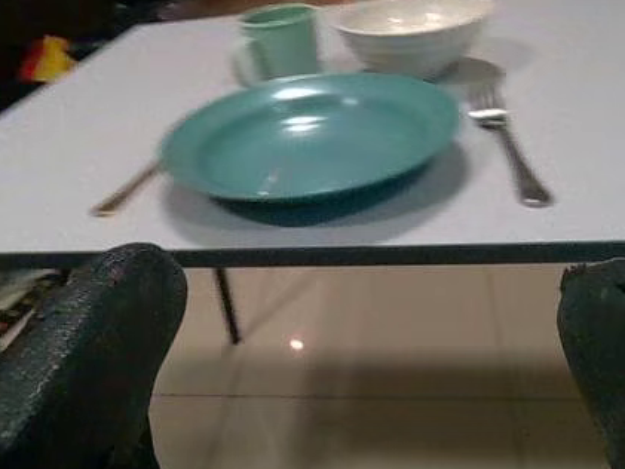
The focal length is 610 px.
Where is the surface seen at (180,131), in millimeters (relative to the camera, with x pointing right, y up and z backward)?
(-107, 84, -491)

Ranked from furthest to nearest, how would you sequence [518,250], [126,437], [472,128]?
[472,128] → [518,250] → [126,437]

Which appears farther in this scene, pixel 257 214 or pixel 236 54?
pixel 236 54

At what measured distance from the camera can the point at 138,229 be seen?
1.463 ft

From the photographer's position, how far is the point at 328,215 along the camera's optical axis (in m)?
0.425

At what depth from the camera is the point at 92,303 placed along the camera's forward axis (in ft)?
0.252

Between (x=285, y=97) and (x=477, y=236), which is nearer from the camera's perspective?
(x=477, y=236)

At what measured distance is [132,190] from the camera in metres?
0.494

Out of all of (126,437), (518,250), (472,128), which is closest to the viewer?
(126,437)

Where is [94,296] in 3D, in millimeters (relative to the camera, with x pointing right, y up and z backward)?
(-28, -8, -78)

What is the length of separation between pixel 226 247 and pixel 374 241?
10.1 cm

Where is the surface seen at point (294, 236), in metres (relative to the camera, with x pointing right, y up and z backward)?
(-0.012, -0.002, -0.411)

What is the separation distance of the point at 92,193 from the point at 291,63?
0.234 metres

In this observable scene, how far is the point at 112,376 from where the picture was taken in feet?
0.242

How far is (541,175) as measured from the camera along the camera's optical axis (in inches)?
16.88

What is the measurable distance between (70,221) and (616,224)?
1.278ft

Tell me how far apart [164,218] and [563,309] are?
0.385 meters

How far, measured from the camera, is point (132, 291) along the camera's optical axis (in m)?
0.084

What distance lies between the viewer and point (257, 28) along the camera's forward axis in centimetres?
59.2

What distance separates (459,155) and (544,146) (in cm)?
6.5

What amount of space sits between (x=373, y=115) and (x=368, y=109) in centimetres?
1.2

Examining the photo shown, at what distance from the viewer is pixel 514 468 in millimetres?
975
